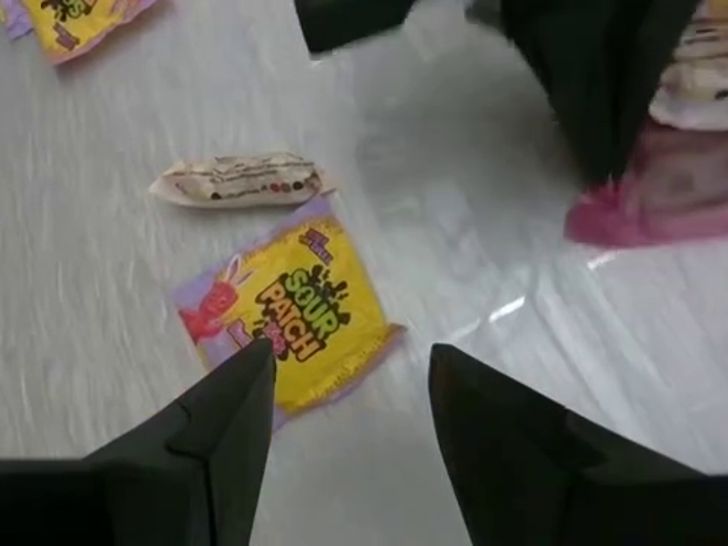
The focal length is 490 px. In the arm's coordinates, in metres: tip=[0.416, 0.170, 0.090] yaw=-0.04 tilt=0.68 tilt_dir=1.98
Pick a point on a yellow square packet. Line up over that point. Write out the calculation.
Yellow square packet: at (288, 294)
Spot straight below the gripper: (411, 373)
Offset right in the image ≈ -0.047 m
Offset up in the image ≈ 0.031 m
Image right, in the arm's axes = (cos(yaw), sin(yaw)) = (cos(-0.04), sin(-0.04)) = (0.999, -0.040)
Image up, in the arm's axes = (-sin(yaw), cos(yaw)) = (0.040, 0.999)
Move = offset right * image right + offset up * image up = -0.047 * (0.999, -0.040) + 0.031 * (0.040, 0.999) = (-0.046, 0.033) m
Target = tip + move = (0.416, 0.170) + (-0.046, 0.033) = (0.370, 0.203) m
Length of the move = sqrt((-0.046)^2 + 0.033^2) = 0.057 m
Already lined up (within 0.02 m)? 0.057 >= 0.02, so no
